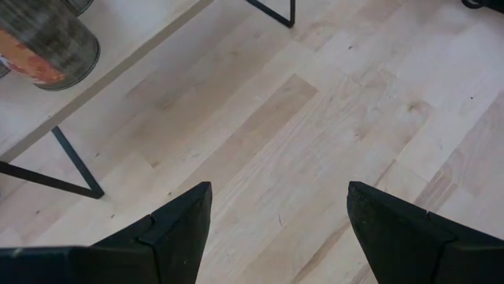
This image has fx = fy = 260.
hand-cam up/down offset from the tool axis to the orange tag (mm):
51 up
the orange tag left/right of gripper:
left
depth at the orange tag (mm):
208
